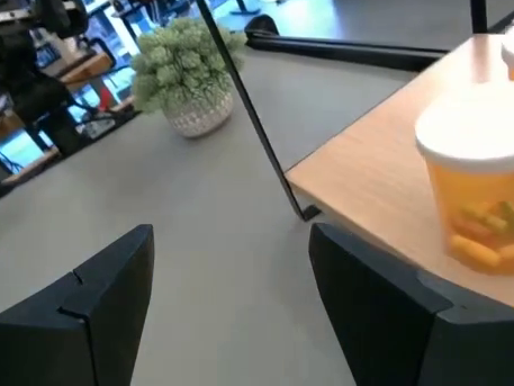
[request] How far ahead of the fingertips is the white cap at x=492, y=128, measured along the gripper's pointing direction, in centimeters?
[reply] The white cap at x=492, y=128: 2.7 centimeters.
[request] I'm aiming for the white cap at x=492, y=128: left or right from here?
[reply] Right!
